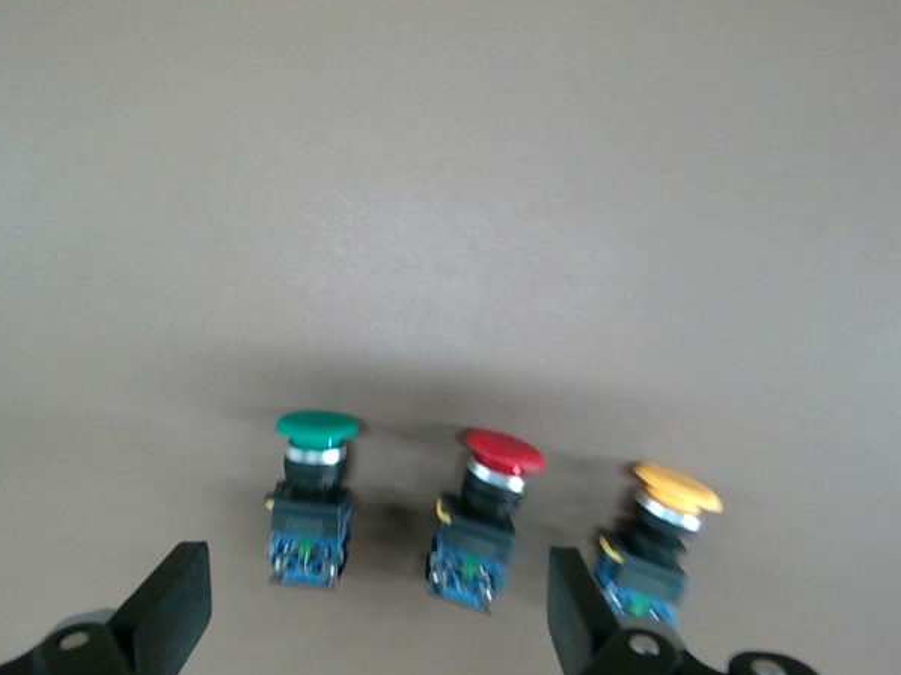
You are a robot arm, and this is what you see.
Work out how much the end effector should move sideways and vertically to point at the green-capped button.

Adjust 38 mm left and 11 mm up.

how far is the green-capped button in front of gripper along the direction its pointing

About 105 mm, forward only.

